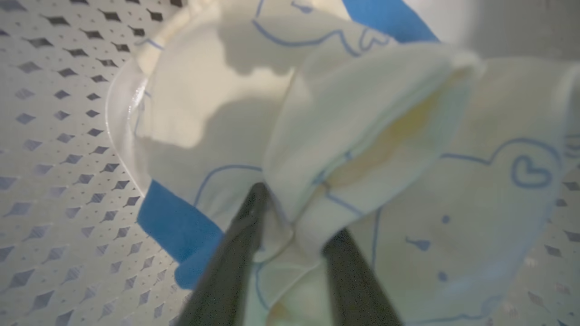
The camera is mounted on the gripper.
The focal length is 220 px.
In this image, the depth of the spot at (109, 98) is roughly 6 in.
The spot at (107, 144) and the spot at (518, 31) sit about 12 in from each other.
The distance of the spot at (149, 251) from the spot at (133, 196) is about 2 in.
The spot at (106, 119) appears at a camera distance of 6 in.
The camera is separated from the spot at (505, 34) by 6 in.
